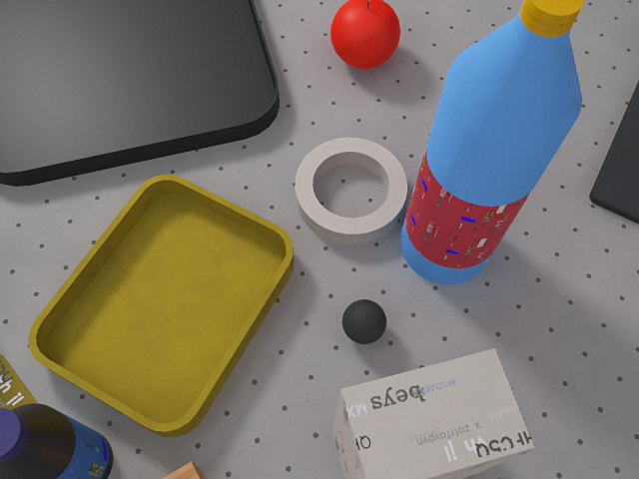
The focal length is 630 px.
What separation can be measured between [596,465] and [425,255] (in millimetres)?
226

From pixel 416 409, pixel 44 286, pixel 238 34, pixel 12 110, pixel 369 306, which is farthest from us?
pixel 238 34

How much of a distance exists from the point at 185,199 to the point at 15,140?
7.76 inches

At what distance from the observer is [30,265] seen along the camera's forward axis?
0.60 m

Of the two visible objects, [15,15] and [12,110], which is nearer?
[12,110]

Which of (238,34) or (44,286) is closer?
(44,286)

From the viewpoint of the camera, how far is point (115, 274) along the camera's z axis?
59.6 cm

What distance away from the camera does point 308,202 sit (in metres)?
0.61

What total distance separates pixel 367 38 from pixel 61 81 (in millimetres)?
340

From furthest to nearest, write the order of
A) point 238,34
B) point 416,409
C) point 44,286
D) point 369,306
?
point 238,34 → point 44,286 → point 369,306 → point 416,409

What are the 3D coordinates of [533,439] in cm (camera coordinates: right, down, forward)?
(18.3, 17.1, 53.9)

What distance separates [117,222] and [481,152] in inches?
13.74

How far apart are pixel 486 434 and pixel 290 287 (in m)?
0.26

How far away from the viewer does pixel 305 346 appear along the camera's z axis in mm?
571

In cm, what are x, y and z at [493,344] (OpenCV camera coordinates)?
(15.9, 9.6, 57.5)

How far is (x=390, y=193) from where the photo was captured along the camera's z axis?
2.019ft

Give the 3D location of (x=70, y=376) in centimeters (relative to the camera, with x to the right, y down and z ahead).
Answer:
(-20.8, 11.5, 52.6)

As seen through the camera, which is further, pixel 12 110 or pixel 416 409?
pixel 12 110

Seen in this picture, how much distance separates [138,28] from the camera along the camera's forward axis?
73.2cm

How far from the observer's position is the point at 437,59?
722 mm

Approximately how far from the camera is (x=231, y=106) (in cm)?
68.5

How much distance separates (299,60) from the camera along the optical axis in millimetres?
718

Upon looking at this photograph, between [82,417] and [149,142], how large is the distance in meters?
0.27
